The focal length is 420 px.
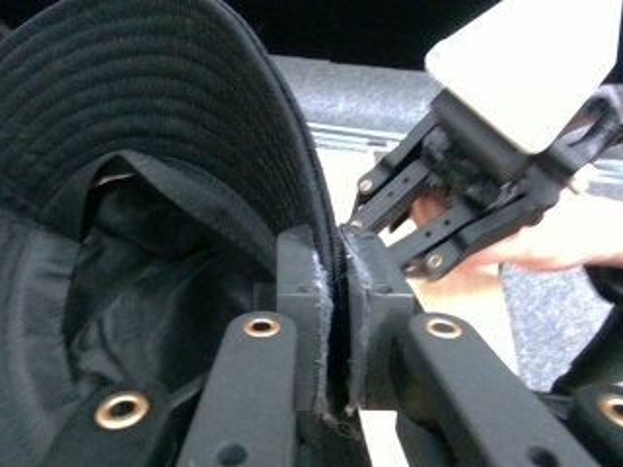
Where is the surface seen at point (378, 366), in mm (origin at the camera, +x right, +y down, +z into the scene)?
(13, 25, 80)

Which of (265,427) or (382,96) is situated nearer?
(265,427)

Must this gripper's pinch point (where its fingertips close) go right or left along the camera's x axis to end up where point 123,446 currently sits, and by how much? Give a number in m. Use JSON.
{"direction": "left", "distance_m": 0.026}

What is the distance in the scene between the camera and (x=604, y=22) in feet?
0.434

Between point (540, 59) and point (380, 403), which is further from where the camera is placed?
point (540, 59)

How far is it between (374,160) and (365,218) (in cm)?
17.8

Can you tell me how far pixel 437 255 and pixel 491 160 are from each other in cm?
5.2

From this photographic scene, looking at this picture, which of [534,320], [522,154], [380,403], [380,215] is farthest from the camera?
[534,320]

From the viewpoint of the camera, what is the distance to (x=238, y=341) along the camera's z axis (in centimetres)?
6.7

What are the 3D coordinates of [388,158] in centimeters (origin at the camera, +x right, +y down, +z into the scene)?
(3.9, -3.8, 21.7)

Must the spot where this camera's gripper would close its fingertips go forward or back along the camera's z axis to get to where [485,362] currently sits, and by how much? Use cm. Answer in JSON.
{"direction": "back", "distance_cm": 5.1}

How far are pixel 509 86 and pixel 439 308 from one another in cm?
18.6

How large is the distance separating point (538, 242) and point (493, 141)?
10.6 centimetres

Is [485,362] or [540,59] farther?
[540,59]

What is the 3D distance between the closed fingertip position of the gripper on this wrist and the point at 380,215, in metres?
0.105

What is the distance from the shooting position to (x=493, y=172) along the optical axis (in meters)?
0.170

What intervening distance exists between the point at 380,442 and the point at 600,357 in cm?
32.4

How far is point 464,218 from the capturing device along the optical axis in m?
0.195

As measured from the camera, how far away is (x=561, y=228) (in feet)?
0.813

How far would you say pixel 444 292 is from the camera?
31.0cm

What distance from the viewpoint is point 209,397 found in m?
0.055

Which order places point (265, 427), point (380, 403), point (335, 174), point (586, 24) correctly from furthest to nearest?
point (335, 174) > point (586, 24) > point (380, 403) > point (265, 427)

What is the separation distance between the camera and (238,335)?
6.8 cm

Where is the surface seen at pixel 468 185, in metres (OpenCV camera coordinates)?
(0.070, -0.021, 0.193)

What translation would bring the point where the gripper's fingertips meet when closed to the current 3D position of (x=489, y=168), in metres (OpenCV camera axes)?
(0.066, -0.033, 0.054)

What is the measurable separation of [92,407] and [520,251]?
0.769ft

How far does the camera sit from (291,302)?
0.078 m
